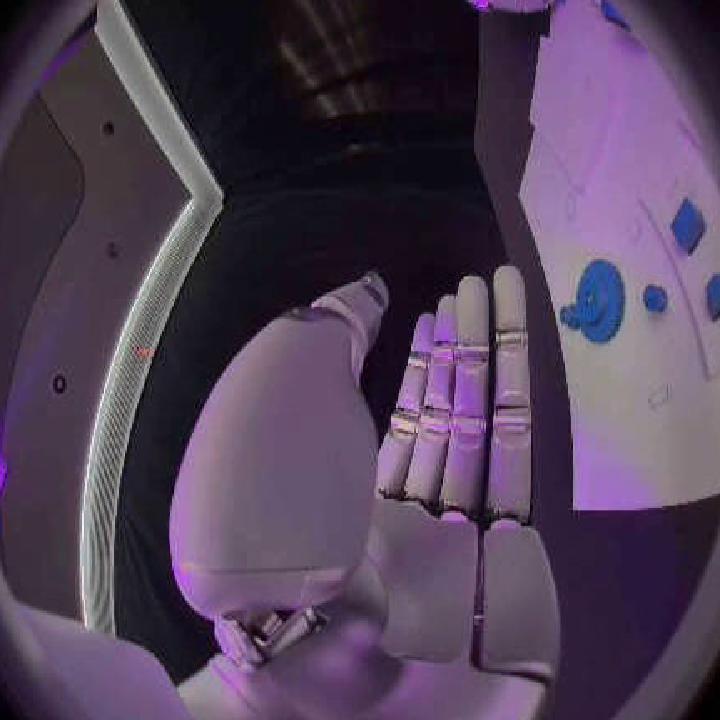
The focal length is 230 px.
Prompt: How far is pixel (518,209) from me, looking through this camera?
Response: 12.3 inches.

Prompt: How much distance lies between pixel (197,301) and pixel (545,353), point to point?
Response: 53.8 inches.

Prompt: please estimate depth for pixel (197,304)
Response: 38.9 inches.

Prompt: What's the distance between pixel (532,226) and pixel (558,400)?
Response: 8.3 inches.

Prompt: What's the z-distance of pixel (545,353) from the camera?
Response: 10.0 inches.

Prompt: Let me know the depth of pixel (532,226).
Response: 10.4 inches.

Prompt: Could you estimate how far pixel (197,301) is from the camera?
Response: 39.4 inches.

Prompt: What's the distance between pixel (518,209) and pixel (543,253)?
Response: 5.0 inches.

